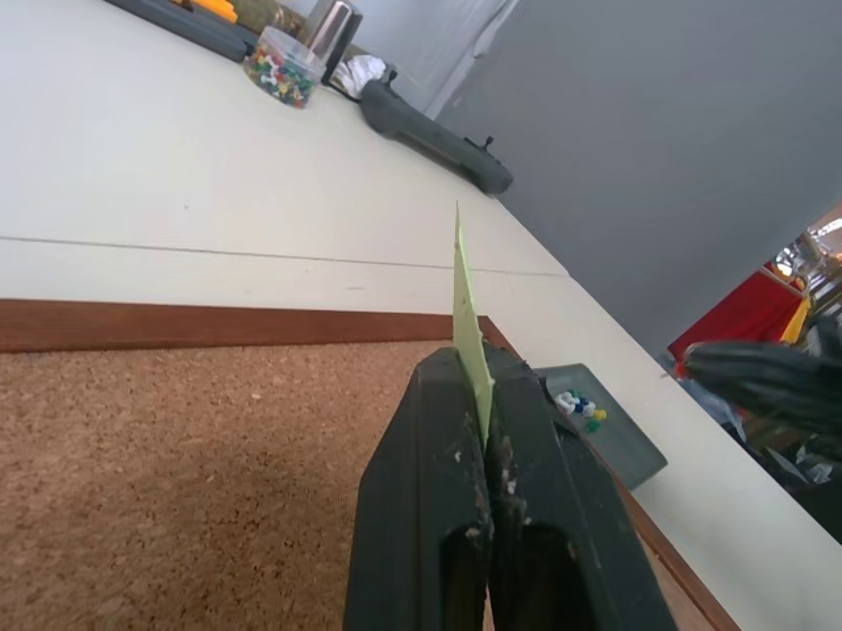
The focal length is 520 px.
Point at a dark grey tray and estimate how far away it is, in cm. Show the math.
Location: (630, 454)
Endpoints: (554, 367), (649, 477)
Span in the image = √((649 - 554)² + (477 - 367)²) = 145 px
Real span ≈ 9.6 cm
Depth = focal length · real span / span in the image = 520 · 9.6 / 145 = 34.4 cm
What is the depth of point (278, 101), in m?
0.476
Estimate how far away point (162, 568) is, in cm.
11.7
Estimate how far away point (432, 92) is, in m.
0.762
